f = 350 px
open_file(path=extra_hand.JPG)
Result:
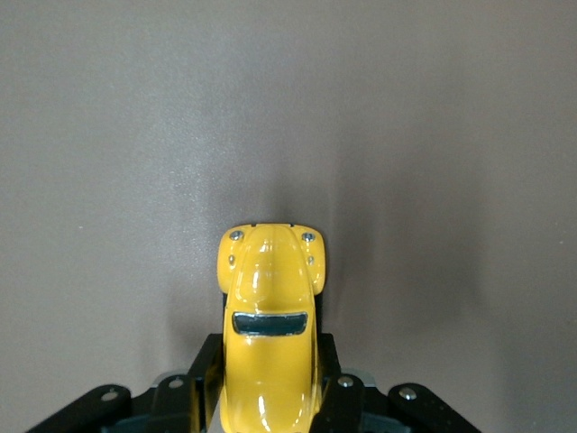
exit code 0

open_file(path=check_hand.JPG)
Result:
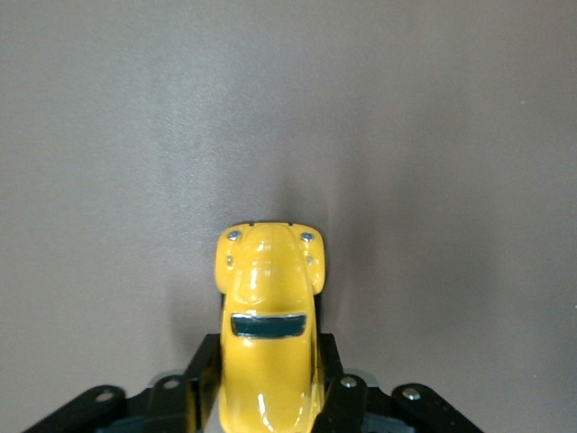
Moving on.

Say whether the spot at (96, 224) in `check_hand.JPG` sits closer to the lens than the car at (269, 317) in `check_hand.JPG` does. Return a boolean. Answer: False
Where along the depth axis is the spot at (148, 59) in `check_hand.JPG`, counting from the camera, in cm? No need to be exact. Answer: The distance between the lens and the spot at (148, 59) in `check_hand.JPG` is 15 centimeters.
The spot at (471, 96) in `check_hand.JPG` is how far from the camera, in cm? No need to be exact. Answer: The spot at (471, 96) in `check_hand.JPG` has a depth from the camera of 16 centimeters.
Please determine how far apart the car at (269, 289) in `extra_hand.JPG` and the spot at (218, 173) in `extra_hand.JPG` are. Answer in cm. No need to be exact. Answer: The distance separating the car at (269, 289) in `extra_hand.JPG` and the spot at (218, 173) in `extra_hand.JPG` is roughly 6 centimeters.
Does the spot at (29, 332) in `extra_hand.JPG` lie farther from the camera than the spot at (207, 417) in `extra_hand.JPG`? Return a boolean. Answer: True
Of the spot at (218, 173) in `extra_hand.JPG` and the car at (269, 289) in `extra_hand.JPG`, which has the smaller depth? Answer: From the camera's viewpoint, the closer of the spot at (218, 173) in `extra_hand.JPG` and the car at (269, 289) in `extra_hand.JPG` is the car at (269, 289) in `extra_hand.JPG`.
